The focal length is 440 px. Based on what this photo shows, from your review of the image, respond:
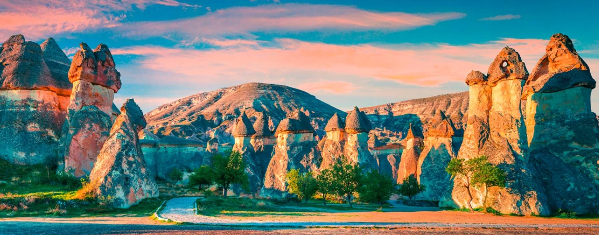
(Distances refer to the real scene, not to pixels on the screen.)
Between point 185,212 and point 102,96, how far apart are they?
49.5 ft

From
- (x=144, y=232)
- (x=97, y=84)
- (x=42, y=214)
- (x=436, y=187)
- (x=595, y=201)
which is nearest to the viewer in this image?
(x=144, y=232)

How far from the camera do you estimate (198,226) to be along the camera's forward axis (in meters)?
14.8

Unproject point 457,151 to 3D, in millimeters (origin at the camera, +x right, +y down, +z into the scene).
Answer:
(14052, 2995, 38833)

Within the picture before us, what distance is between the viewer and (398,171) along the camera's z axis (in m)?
44.9

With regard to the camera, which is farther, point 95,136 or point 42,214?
point 95,136

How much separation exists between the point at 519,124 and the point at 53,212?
956 inches

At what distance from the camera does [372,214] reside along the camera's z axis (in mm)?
22312

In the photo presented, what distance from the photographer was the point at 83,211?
61.3 feet

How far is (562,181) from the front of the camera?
24.9 meters

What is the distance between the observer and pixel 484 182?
23.7m

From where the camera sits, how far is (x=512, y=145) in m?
25.3

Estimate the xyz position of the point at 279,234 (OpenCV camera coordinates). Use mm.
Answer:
(-589, 3441, 12867)

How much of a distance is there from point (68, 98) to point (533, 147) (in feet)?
107

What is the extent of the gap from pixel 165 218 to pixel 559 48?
2740cm

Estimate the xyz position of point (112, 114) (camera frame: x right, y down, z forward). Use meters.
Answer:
(-14.59, -0.26, 34.55)

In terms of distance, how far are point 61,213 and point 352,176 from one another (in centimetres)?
1915

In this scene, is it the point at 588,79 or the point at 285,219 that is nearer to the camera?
the point at 285,219

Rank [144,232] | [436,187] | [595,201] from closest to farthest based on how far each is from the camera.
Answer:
1. [144,232]
2. [595,201]
3. [436,187]

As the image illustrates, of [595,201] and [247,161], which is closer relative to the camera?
[595,201]

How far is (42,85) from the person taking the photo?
30.8 metres

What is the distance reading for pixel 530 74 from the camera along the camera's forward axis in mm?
31746

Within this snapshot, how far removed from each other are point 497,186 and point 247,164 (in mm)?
25450
